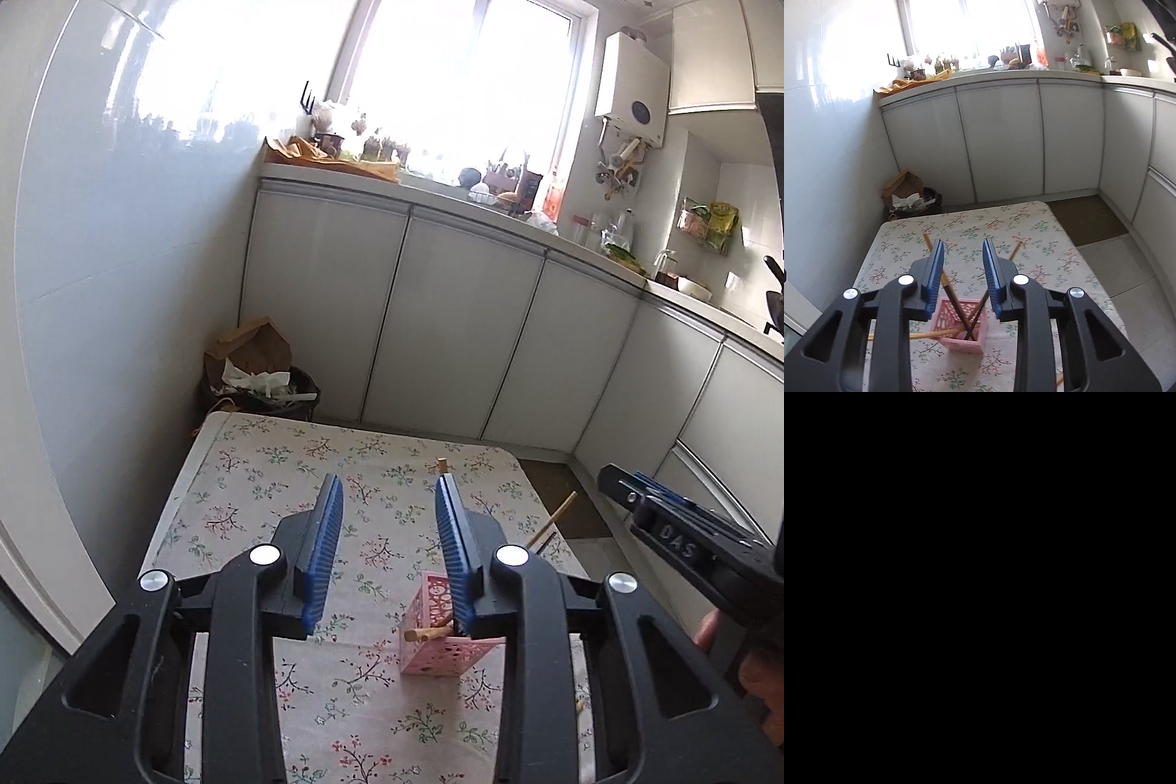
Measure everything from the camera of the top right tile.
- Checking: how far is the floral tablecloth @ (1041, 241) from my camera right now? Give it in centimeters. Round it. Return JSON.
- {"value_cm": 46}
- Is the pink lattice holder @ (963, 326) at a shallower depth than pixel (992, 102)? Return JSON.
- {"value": true}
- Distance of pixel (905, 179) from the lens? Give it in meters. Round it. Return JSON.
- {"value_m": 0.84}
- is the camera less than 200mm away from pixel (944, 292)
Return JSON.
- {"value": false}
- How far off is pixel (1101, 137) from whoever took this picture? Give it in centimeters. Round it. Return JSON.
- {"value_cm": 86}
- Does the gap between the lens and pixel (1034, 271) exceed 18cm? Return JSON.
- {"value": true}
